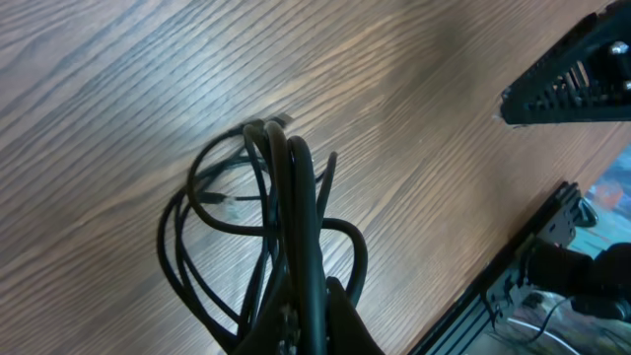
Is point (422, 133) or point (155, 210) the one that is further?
point (422, 133)

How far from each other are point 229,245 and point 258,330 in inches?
9.92

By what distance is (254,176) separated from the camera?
0.303 meters

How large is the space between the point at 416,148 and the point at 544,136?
0.827 ft

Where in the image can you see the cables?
(286, 192)

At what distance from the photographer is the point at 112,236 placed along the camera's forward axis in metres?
0.260

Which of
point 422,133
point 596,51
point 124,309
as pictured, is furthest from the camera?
point 422,133

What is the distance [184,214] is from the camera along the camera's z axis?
0.281 meters

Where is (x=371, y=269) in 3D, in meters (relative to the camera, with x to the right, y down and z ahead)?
(0.064, 0.107, 0.376)

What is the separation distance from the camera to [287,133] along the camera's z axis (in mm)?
311

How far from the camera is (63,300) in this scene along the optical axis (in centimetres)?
25.1

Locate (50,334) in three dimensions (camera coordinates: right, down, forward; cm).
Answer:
(-21.0, 12.4, 25.1)

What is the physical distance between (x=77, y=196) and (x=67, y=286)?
72 mm

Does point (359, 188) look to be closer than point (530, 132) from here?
Yes

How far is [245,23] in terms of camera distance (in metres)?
0.282

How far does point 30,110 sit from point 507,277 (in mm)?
551

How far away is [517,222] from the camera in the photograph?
481mm

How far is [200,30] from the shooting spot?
0.268 metres
